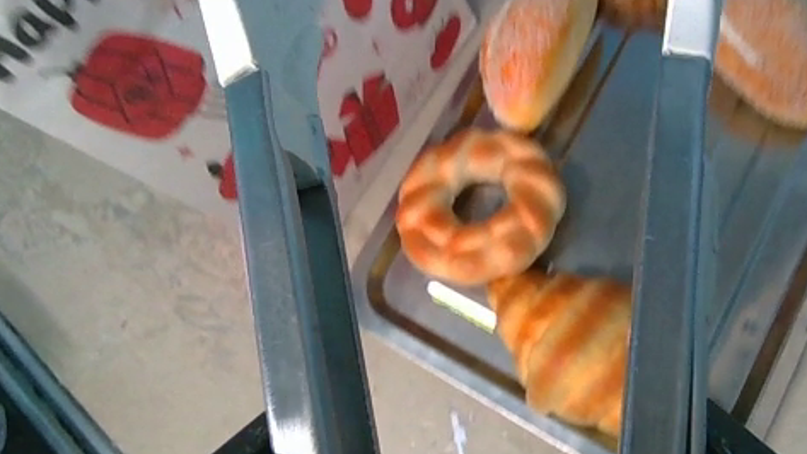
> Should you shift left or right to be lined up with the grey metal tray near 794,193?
The grey metal tray near 794,193? right.
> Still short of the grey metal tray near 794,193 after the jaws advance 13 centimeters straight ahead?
yes
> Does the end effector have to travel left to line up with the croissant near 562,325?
no
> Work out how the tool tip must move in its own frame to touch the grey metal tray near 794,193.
Shift 0.177 meters right, 0.102 meters down and 0.279 meters forward.
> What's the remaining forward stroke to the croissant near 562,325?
0.213 meters from the fingertips.
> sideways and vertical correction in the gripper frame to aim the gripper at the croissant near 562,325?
To center the croissant near 562,325 on the tool axis, the gripper moves 0.038 meters right and 0.147 meters down.
